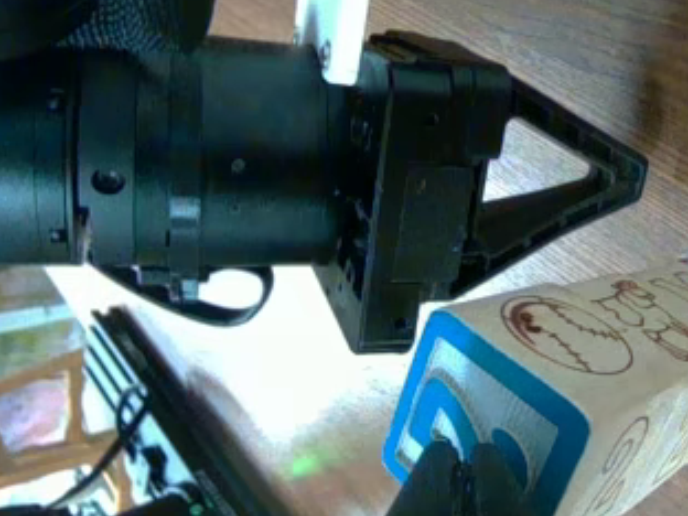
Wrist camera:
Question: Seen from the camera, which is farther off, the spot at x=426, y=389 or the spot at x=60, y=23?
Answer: The spot at x=60, y=23.

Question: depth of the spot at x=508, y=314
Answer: 4.3in.

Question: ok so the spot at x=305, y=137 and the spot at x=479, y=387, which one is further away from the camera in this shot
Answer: The spot at x=305, y=137.

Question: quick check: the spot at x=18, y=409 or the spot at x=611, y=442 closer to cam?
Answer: The spot at x=611, y=442.

